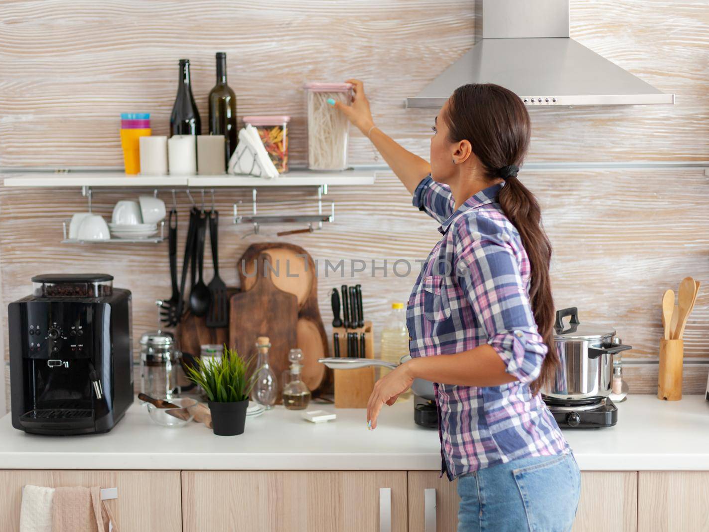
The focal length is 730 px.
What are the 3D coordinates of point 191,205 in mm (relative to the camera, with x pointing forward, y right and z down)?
(2264, -507, -187)

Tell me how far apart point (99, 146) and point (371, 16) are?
0.92 metres

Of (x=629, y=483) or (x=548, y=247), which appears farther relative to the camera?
(x=629, y=483)

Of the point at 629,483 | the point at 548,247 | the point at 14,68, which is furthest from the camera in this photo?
the point at 14,68

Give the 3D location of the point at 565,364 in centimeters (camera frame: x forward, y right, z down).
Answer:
(194, 56, 26)

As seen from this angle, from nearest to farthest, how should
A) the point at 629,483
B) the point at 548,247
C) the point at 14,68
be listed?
the point at 548,247, the point at 629,483, the point at 14,68

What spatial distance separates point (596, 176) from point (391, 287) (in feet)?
2.35

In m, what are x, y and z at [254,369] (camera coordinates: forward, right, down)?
(2.23, -0.31, 0.32)

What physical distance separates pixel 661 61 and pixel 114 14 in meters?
1.66

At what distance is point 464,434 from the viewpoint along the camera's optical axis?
1.46 meters

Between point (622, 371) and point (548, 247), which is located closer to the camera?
point (548, 247)

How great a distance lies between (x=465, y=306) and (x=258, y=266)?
38.7 inches

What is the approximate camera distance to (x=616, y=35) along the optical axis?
2.20 m

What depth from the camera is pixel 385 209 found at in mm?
2269

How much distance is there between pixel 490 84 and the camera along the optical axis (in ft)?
4.74

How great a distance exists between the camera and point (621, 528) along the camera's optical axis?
179 cm

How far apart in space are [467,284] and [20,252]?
61.3 inches

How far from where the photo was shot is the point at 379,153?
220cm

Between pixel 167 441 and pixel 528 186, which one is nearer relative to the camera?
pixel 167 441

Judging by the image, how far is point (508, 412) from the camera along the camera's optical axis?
1434mm

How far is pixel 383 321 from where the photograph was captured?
7.55 ft

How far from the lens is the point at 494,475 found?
56.0 inches

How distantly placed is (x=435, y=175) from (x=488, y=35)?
726 millimetres
